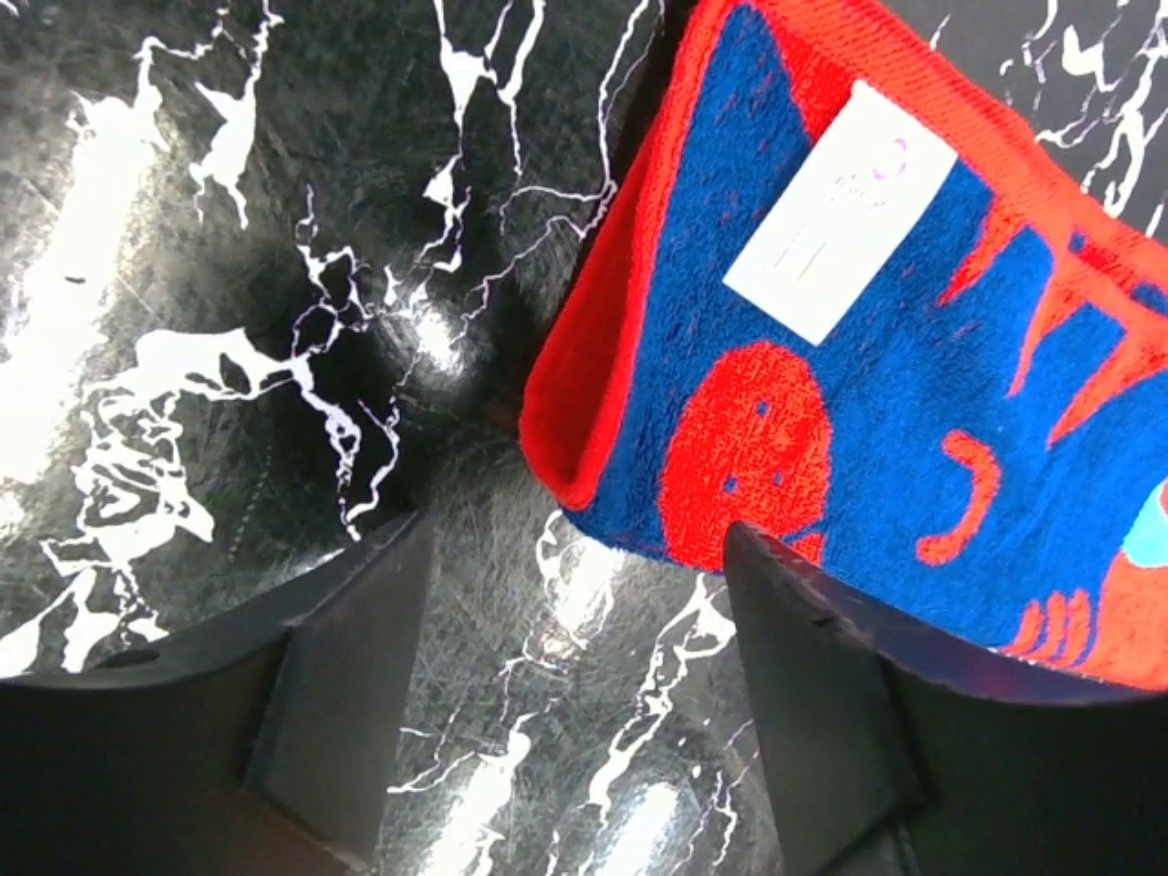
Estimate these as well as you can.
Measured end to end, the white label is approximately 2.0 in.
